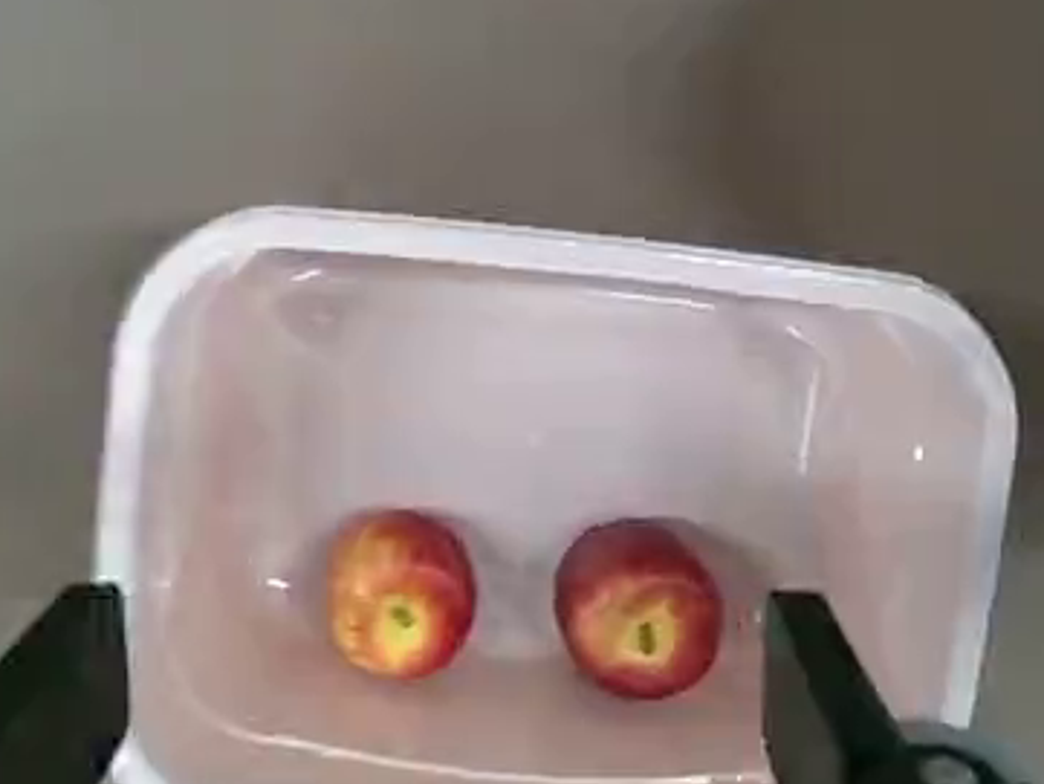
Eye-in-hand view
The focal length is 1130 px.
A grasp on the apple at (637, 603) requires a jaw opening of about 73 mm.
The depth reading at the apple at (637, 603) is 486 mm.
